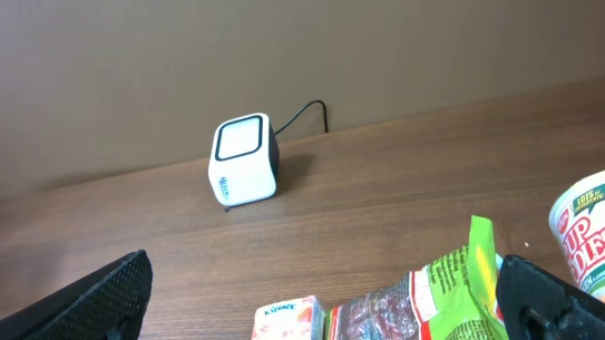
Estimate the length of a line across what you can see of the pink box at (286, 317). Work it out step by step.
Actual size ≈ 5.6 cm
Edge pixels: (254, 317), (323, 317)
Size in the image = 323 - 254 = 69 px
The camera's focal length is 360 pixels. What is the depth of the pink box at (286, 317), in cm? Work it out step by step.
Depth = focal length · actual size / size in the image = 360 · 5.6 / 69 = 29.2 cm
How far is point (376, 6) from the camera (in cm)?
54.6
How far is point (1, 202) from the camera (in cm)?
81.8
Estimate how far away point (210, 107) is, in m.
0.662
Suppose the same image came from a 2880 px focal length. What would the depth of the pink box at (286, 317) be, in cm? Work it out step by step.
Depth = focal length · actual size / size in the image = 2880 · 5.6 / 69 = 233.7 cm
